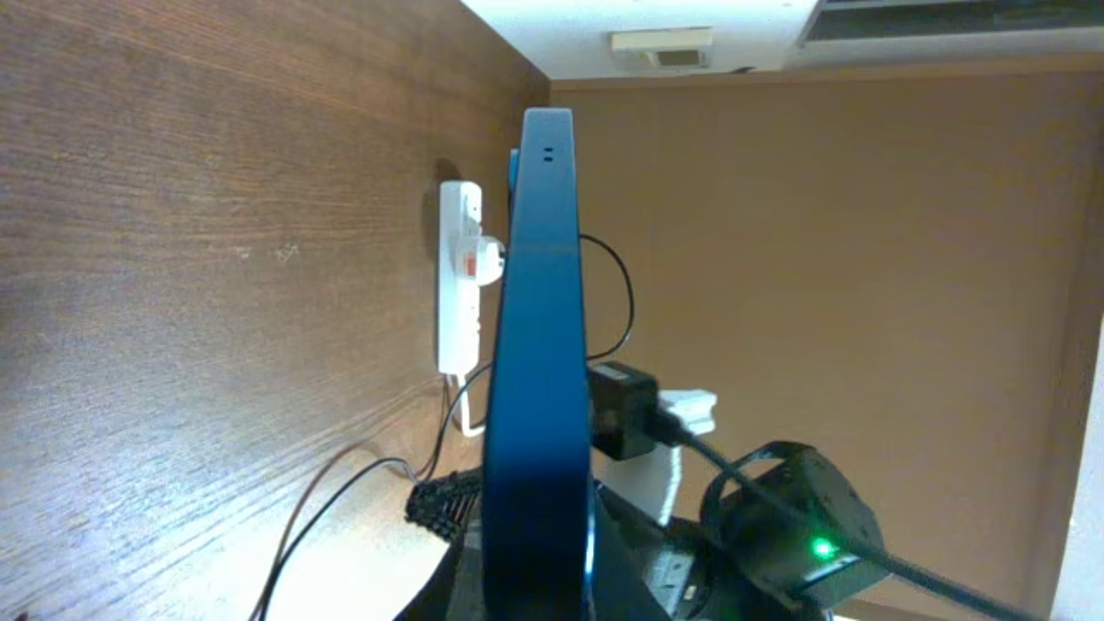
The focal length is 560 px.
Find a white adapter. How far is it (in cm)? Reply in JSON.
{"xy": [470, 250], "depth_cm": 57.0}
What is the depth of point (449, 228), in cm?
58.7
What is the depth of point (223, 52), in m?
0.315
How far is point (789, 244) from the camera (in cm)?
85.4
